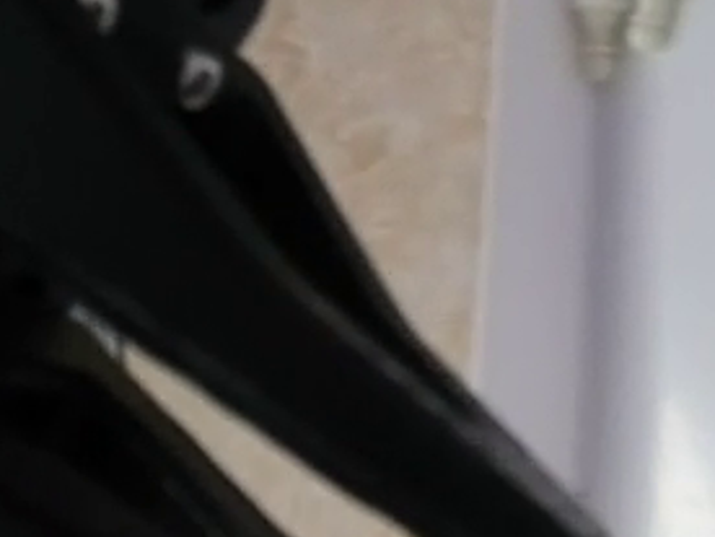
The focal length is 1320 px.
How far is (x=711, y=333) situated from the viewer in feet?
0.980

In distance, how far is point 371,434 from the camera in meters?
0.097

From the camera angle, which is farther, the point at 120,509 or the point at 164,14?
the point at 164,14

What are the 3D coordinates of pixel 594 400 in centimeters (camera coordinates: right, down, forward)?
(5.8, 3.2, 32.0)

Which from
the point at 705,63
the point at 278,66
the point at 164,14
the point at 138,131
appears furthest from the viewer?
the point at 278,66

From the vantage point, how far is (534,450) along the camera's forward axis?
31.4 centimetres

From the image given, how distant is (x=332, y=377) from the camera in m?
0.097

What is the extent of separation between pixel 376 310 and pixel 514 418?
19.0 cm

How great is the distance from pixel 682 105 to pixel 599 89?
2.9cm

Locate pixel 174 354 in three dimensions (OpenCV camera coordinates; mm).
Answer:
(-13, 6, 97)

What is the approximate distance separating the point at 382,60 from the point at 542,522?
1.113 ft

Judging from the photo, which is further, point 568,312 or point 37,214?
point 568,312

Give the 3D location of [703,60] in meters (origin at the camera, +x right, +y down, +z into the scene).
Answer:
(0.086, -0.051, 0.321)

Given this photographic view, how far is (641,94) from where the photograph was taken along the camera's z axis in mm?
334

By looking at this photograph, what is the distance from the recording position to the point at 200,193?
9.7cm

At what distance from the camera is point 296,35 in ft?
1.537

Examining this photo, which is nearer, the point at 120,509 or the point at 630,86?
the point at 120,509

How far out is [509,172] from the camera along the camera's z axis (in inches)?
12.67

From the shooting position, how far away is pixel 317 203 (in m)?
0.135

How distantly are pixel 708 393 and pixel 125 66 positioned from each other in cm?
22.3

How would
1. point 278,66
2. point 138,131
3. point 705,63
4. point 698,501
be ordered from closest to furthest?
1. point 138,131
2. point 698,501
3. point 705,63
4. point 278,66

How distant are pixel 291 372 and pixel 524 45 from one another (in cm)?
24.9

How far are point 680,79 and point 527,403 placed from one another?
0.090m
